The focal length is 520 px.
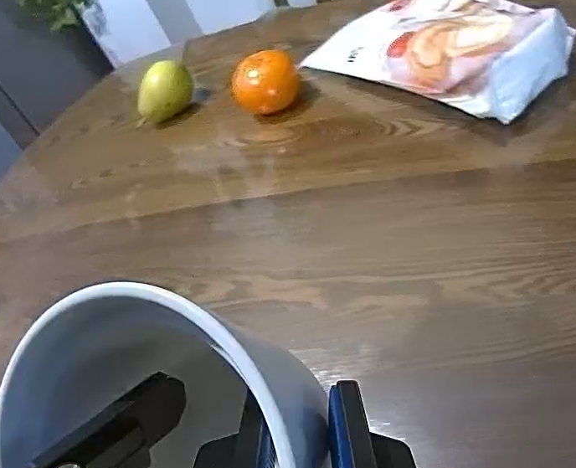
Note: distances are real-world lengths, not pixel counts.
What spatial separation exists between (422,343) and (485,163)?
0.138 meters

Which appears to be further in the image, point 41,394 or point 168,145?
point 168,145

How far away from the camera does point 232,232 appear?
0.373 meters

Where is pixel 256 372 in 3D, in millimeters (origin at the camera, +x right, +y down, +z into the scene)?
(-6, 25, 92)

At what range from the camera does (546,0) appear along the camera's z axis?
43.5cm

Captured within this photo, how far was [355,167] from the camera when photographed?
0.370 metres

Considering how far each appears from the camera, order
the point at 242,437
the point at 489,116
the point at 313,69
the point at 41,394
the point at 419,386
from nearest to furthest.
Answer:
the point at 242,437 < the point at 41,394 < the point at 419,386 < the point at 489,116 < the point at 313,69

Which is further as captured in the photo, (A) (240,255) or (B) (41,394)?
(A) (240,255)

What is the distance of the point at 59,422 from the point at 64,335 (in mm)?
26

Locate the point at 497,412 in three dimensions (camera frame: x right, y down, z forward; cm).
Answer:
(10.0, 8.4, 22.2)

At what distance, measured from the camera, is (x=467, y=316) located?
0.261m

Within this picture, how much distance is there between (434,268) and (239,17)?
4.574ft

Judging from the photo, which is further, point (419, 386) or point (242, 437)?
point (419, 386)

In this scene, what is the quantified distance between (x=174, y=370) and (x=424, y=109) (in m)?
0.316

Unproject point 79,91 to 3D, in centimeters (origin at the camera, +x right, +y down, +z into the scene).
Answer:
(-62.0, -43.0, 141.8)

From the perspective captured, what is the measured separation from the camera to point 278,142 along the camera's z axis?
42.6 centimetres

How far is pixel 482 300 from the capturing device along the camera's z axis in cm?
26.4

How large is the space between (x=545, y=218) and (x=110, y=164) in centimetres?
41.5

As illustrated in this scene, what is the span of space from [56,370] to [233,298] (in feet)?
0.699

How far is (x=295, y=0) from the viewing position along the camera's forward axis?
4.250 ft

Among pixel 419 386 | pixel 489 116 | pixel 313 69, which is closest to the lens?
pixel 419 386

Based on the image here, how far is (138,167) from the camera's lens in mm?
489

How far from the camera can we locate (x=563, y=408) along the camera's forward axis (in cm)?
20.9
